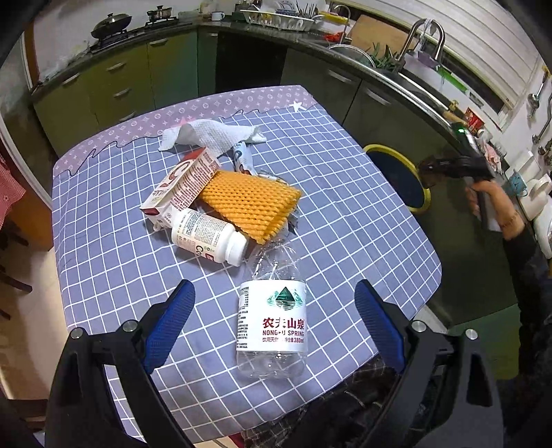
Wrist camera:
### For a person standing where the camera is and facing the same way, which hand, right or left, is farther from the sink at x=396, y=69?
left

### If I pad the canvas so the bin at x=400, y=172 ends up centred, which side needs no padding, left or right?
left

